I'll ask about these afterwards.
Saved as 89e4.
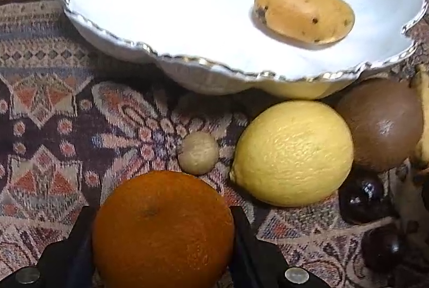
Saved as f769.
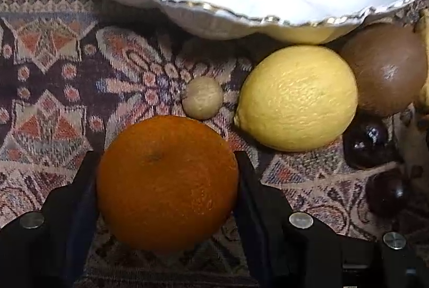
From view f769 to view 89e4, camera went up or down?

up

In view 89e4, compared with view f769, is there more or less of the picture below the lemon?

less

